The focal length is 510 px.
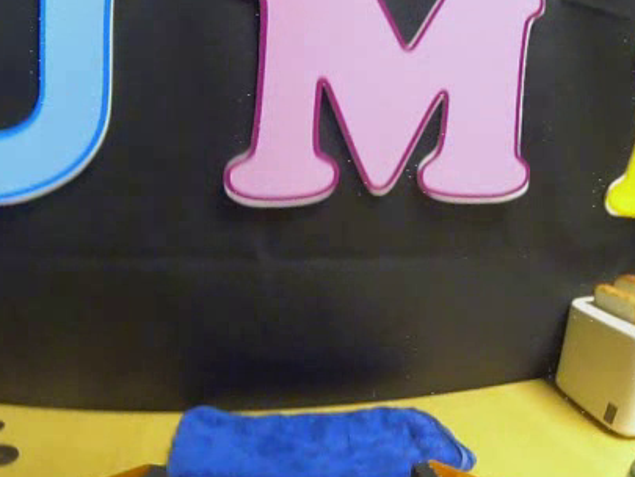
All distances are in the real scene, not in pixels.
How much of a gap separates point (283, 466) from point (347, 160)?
1.258 feet

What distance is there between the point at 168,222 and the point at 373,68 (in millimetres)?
273

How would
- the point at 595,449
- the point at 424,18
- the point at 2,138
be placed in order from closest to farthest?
the point at 2,138
the point at 424,18
the point at 595,449

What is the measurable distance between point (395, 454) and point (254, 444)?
0.165 meters

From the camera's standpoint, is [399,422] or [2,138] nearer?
[2,138]

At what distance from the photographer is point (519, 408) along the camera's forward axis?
2.097ft

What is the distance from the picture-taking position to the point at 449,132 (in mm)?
514

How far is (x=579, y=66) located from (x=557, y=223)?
0.721 ft

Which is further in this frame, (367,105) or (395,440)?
(395,440)

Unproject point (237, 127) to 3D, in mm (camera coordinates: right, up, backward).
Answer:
(-77, 123, -473)

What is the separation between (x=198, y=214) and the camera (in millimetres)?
495

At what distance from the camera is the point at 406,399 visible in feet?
2.152

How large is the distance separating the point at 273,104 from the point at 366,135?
3.98 inches

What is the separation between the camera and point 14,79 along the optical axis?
395mm

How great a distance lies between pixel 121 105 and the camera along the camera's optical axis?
0.439 meters

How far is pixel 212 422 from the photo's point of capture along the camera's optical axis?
0.573 meters

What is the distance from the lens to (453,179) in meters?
0.533

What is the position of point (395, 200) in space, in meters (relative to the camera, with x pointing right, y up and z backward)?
(0.085, 0.047, -0.533)

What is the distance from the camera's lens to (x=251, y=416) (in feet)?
1.953

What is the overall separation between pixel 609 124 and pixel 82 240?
2.067 ft

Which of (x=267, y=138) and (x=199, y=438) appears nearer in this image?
(x=267, y=138)

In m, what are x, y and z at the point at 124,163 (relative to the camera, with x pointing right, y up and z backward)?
(-0.188, 0.083, -0.459)

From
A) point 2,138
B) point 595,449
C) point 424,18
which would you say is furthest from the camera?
point 595,449
